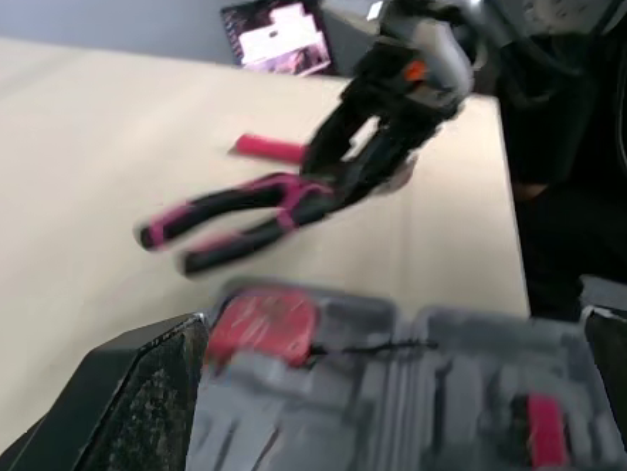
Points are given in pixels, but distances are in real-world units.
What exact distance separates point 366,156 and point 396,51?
0.193ft

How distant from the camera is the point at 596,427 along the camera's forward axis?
0.275 m

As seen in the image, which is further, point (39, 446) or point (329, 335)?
point (329, 335)

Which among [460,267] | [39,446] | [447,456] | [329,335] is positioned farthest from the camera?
[460,267]

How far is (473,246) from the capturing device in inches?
17.22

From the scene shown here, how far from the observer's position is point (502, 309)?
37.0 centimetres

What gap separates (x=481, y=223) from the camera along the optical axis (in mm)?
468

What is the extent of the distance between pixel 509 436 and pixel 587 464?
0.126ft

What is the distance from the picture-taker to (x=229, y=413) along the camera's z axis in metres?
0.275

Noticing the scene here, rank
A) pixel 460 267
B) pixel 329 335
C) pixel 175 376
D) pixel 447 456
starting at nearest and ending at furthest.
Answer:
pixel 175 376 < pixel 447 456 < pixel 329 335 < pixel 460 267

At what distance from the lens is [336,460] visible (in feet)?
0.846

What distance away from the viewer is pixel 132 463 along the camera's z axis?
67 mm

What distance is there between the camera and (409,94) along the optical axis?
1.009 ft

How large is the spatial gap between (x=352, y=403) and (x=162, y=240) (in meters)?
0.127

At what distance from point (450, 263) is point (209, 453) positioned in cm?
23.4

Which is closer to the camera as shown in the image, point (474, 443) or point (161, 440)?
point (161, 440)

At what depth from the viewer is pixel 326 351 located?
0.313m

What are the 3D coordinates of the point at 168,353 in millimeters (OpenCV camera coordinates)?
(-21, 17, 82)

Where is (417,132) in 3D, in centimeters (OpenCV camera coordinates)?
(6.0, -5.8, 32.0)

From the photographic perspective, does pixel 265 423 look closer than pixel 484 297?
Yes

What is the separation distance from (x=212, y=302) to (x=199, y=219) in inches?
3.28

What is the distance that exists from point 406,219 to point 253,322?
194mm

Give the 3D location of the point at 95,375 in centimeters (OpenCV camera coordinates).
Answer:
(-2.7, 1.8, 7.0)
